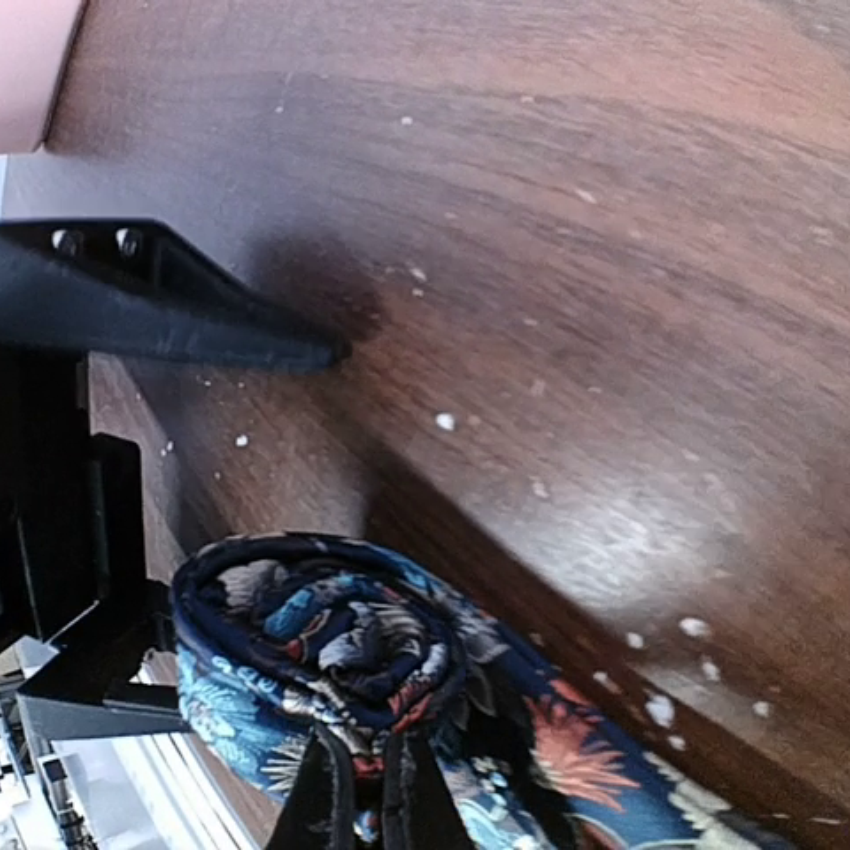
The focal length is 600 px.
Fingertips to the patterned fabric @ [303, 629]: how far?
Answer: 2.3 centimeters
